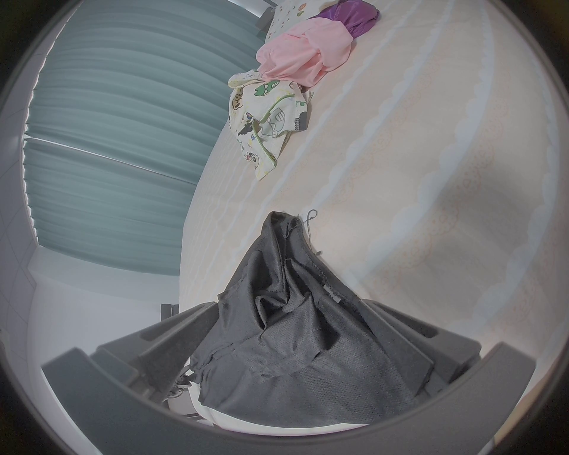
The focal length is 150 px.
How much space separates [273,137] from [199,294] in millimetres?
477

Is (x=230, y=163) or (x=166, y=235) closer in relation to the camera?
(x=230, y=163)

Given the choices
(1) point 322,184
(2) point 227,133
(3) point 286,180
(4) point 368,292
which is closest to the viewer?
(4) point 368,292

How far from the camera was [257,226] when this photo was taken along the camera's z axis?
9.17 inches

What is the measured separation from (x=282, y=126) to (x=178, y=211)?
5.931 ft

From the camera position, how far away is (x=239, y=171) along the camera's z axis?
361 mm

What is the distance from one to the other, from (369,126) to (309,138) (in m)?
0.083

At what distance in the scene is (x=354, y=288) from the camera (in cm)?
10.6

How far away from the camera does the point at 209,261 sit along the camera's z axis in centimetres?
39.8

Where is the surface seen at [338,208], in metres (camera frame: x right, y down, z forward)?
(0.049, -0.017, 0.134)

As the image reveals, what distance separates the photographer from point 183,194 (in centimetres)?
145.4

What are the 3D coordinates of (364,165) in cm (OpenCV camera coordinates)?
(7.1, -5.5, 12.0)

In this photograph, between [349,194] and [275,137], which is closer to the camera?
[349,194]

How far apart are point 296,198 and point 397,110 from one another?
0.463 feet

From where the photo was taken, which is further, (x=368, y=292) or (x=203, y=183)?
(x=203, y=183)

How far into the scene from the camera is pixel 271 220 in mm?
176

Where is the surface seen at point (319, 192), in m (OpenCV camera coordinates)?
(0.037, -0.037, 0.154)

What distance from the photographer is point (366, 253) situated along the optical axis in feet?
0.349

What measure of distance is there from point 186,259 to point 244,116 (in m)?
0.766

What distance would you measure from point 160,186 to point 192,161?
0.429m

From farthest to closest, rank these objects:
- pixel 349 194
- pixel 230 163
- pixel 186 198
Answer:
1. pixel 186 198
2. pixel 230 163
3. pixel 349 194

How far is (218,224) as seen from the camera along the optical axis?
0.394 meters

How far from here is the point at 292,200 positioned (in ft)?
0.601
